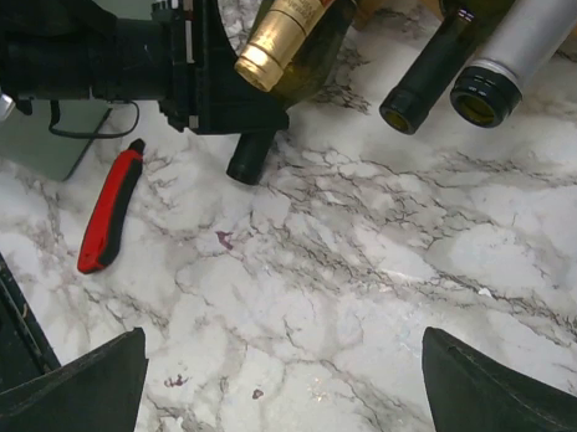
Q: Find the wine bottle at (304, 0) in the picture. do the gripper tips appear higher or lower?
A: The gripper tips are lower in the picture.
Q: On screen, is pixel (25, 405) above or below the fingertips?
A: Pixel (25, 405) appears below the fingertips in the frame.
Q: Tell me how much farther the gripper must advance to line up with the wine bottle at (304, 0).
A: Still 243 millimeters.
